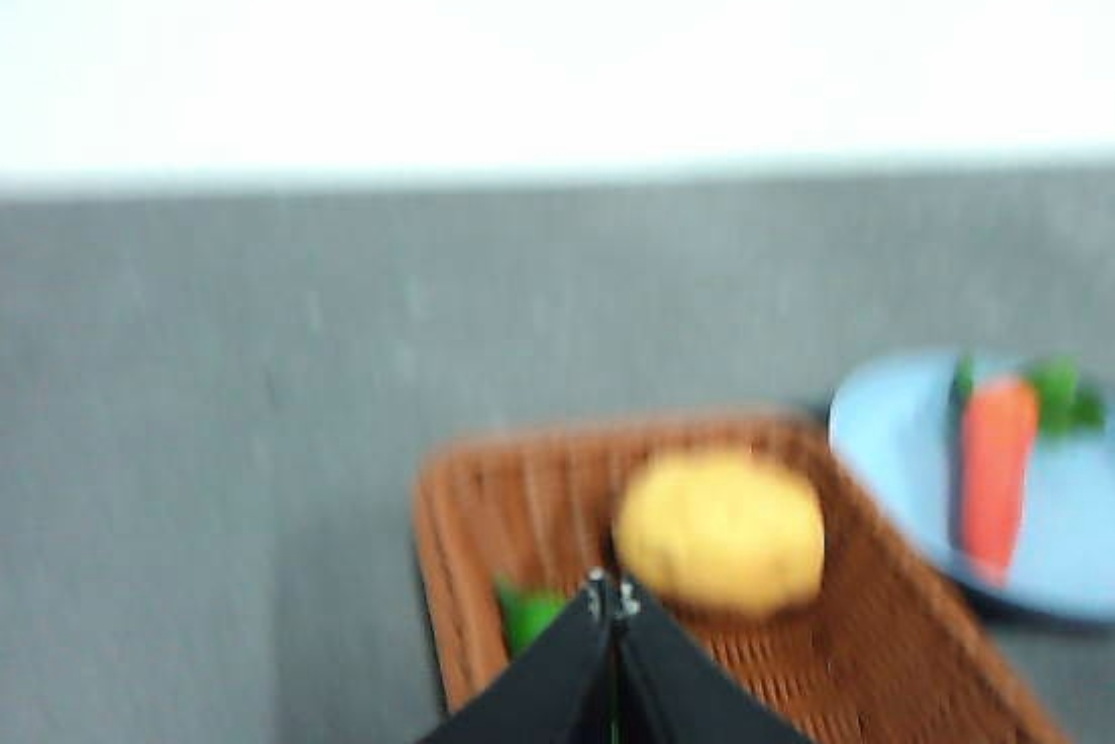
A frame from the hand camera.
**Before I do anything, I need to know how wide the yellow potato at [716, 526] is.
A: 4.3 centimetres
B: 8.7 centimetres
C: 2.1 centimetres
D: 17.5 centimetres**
B: 8.7 centimetres

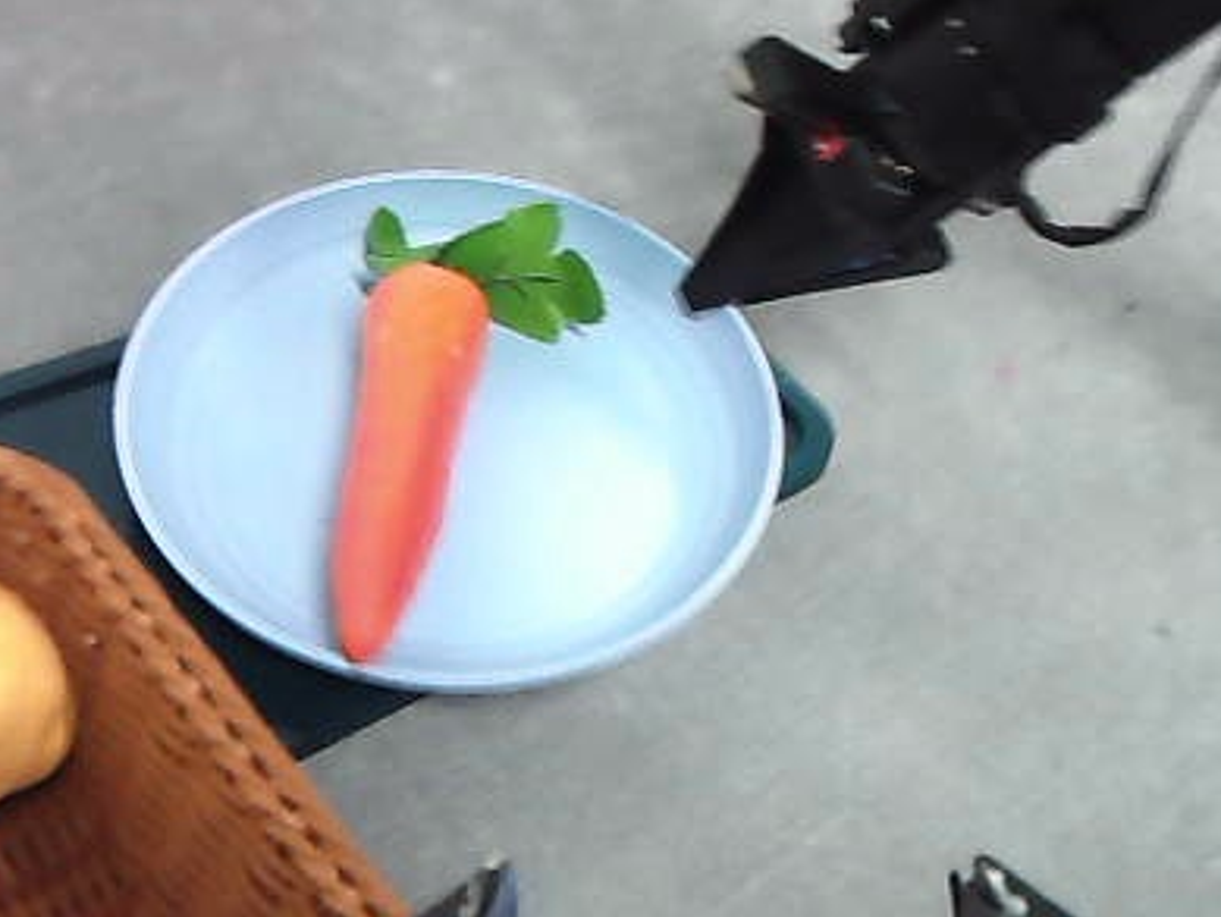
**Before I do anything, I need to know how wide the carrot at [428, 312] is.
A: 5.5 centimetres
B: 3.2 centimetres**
B: 3.2 centimetres

